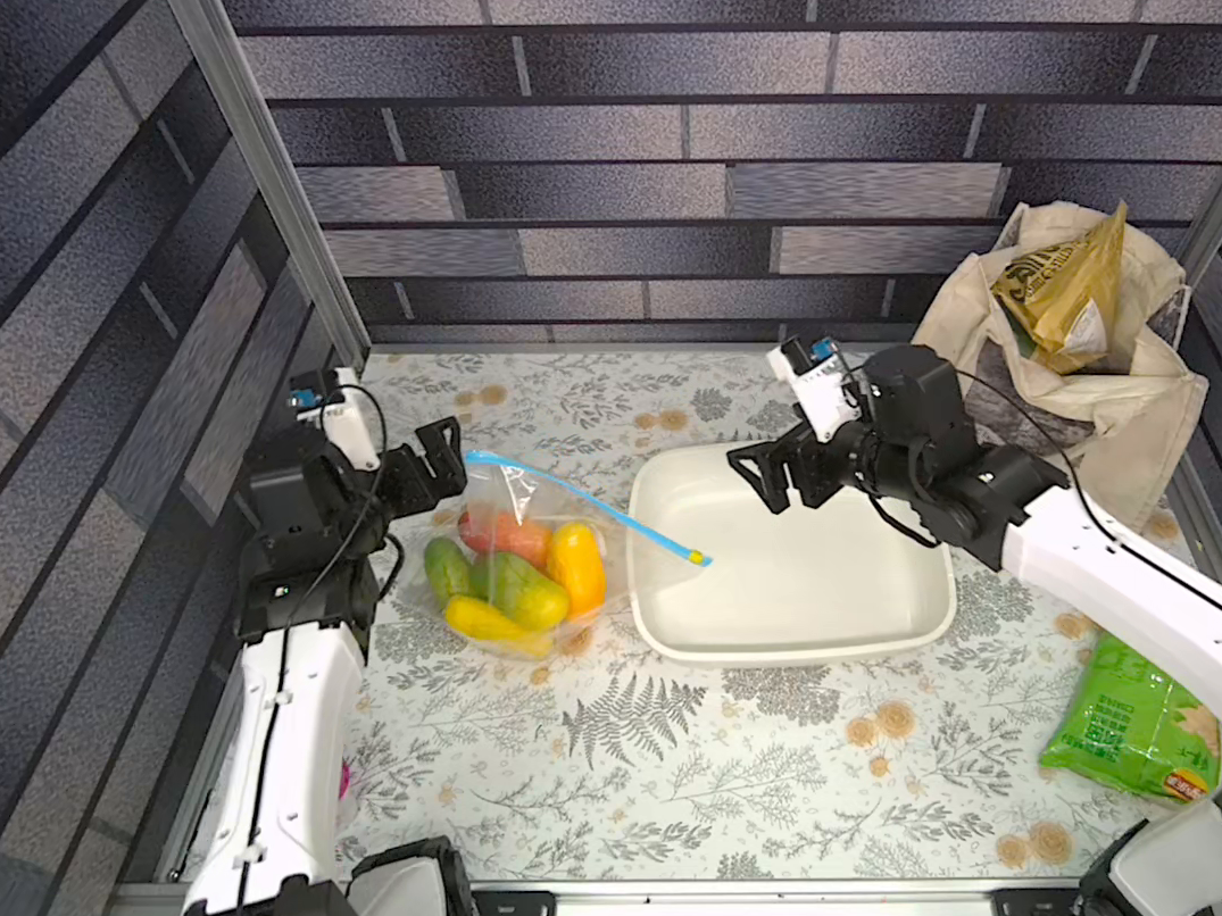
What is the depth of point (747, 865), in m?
0.795
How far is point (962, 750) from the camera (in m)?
0.867
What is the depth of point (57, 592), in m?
0.701
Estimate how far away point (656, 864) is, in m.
0.798
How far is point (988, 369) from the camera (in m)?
0.986
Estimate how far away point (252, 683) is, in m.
0.510
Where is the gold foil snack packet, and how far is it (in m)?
(1055, 297), 0.948 m
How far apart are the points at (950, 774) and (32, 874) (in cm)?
82.5
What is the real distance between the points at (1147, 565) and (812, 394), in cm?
28.5
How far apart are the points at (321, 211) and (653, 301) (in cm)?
45.9
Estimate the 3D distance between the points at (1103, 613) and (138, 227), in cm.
90.5
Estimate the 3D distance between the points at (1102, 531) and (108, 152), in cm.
89.8
